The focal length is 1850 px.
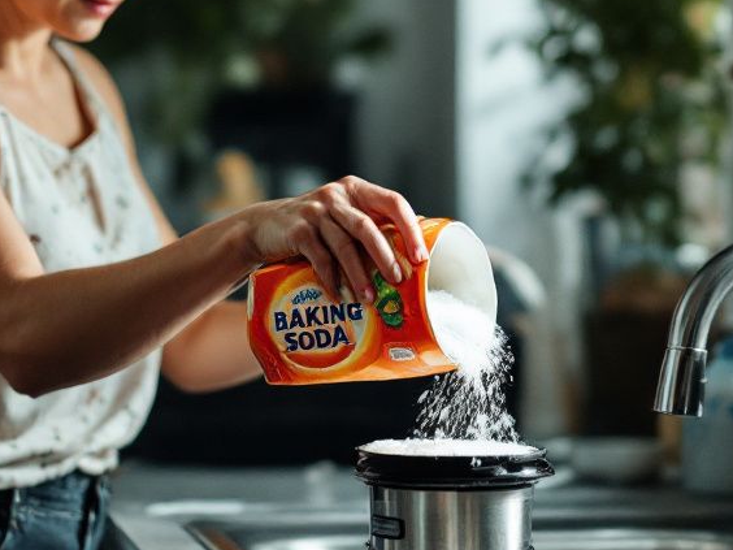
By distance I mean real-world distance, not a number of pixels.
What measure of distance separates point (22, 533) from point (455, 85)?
1731 millimetres

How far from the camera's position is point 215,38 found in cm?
326

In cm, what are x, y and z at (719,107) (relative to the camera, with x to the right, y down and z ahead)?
(46, -22, 248)

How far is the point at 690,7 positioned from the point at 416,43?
3.52 ft

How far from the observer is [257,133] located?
332 centimetres

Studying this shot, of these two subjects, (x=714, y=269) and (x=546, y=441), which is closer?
(x=714, y=269)

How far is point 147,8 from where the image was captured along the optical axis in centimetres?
326

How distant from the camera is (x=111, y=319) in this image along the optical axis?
1341mm

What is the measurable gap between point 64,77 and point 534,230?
3.81ft

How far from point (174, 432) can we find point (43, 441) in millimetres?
979

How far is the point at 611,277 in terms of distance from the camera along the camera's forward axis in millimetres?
2451

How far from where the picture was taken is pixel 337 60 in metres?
3.40

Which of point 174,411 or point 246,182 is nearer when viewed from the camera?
point 174,411

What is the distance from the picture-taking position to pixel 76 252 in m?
1.64

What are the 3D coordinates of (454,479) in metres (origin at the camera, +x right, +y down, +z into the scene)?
(0.06, 0.15, 1.35)

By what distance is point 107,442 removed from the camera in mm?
1684

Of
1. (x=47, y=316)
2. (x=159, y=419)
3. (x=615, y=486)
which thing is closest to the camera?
(x=47, y=316)

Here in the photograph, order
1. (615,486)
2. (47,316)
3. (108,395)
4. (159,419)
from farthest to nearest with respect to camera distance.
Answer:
1. (159,419)
2. (615,486)
3. (108,395)
4. (47,316)

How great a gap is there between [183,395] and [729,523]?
96 cm

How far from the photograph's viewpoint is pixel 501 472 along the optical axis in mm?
1362

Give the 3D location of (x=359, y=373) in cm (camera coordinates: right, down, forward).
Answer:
(-1, 7, 129)

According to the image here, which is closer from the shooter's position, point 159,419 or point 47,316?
point 47,316

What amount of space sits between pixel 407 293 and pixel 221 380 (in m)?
0.61
